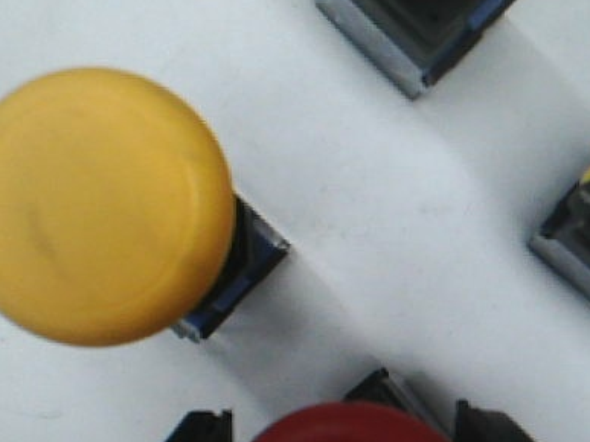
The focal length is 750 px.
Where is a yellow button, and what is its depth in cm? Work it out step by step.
Location: (93, 198)
Opposite edges: (93, 69), (93, 343)
Span in the image = 343 - 69 = 274 px
True span ≈ 3.7 cm
Depth = focal length * true span / span in the image = 750 * 3.7 / 274 = 10.1 cm
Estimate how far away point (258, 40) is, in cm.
17.8
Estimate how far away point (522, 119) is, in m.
0.176
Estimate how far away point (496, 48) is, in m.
0.176
